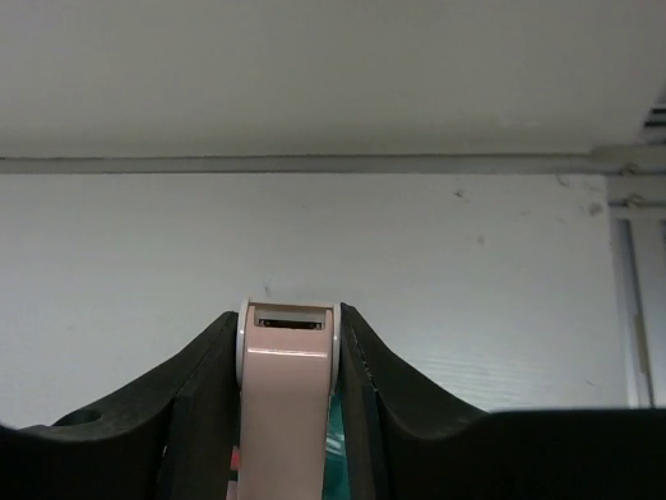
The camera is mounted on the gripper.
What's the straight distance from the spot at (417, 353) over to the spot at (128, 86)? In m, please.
The segment joining the spot at (417, 353) and the spot at (128, 86) has a length of 0.324 metres.
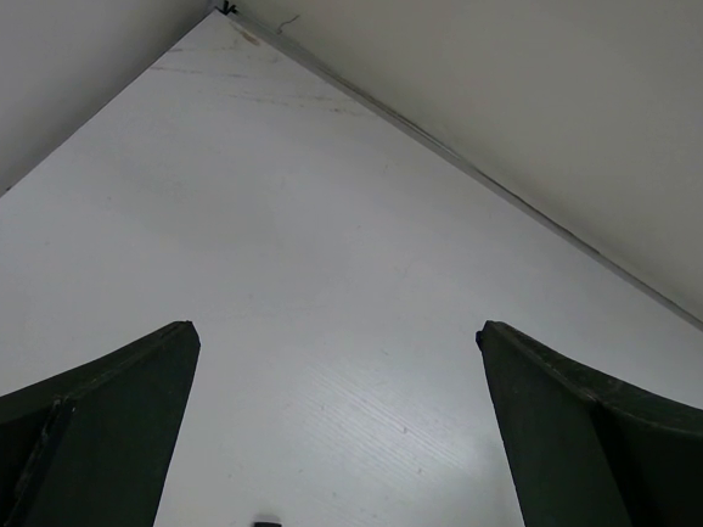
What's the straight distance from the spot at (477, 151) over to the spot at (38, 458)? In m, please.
The segment joining the spot at (477, 151) and the spot at (38, 458) has a length of 0.622 metres.
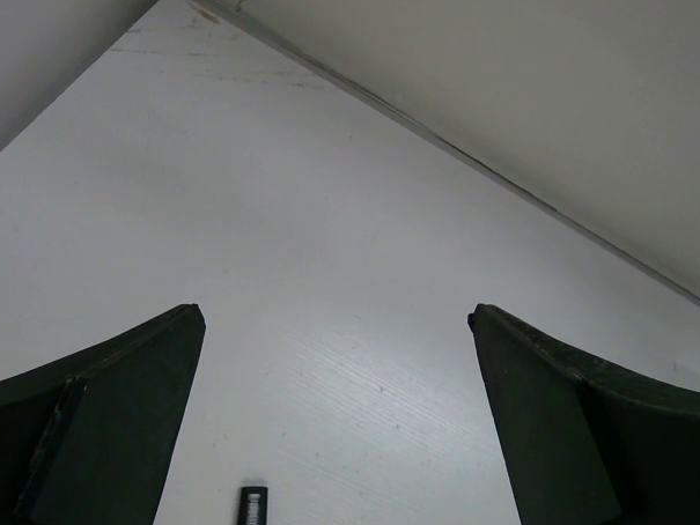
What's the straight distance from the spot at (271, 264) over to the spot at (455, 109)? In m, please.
The segment joining the spot at (271, 264) and the spot at (455, 109) has a length of 0.319 metres.
